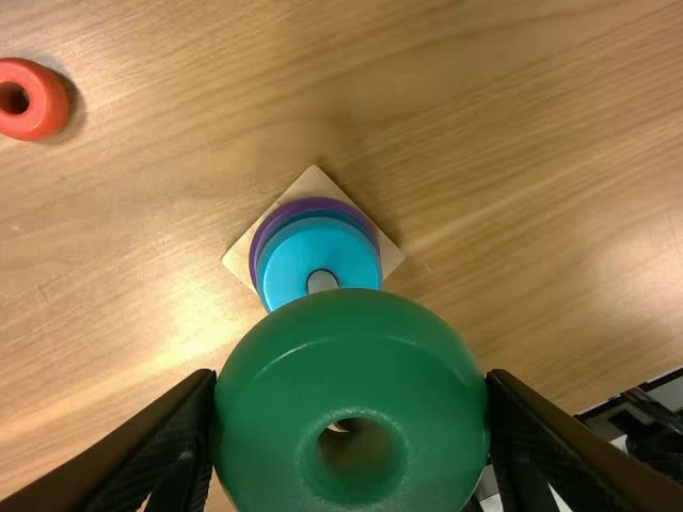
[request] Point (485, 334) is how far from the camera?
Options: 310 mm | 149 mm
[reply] 310 mm
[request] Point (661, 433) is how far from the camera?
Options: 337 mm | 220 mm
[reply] 337 mm
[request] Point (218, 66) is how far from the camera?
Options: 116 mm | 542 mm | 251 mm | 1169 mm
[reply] 251 mm
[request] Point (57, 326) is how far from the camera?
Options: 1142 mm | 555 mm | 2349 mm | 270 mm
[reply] 270 mm
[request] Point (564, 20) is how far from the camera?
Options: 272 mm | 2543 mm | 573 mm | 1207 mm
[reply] 272 mm
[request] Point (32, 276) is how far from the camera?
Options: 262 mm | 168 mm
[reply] 262 mm
